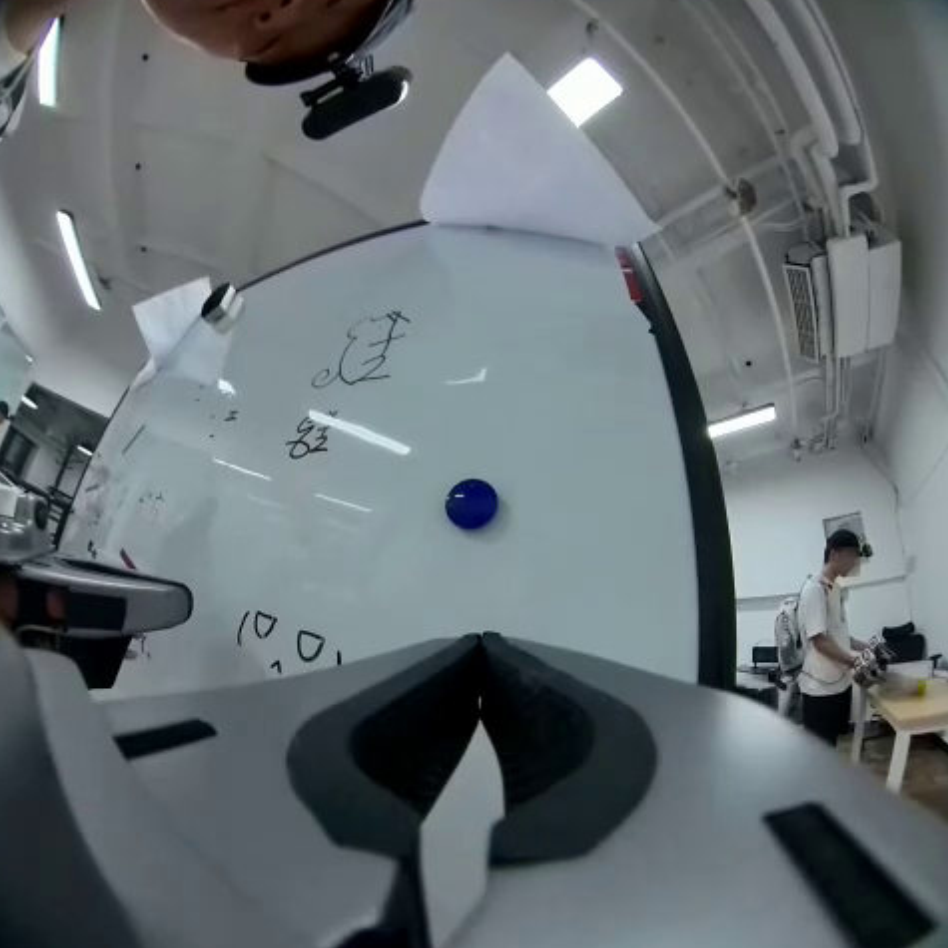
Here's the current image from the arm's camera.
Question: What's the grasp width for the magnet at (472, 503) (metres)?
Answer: 0.029 metres.

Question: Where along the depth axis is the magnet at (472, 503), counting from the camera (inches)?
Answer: 6.4 inches.

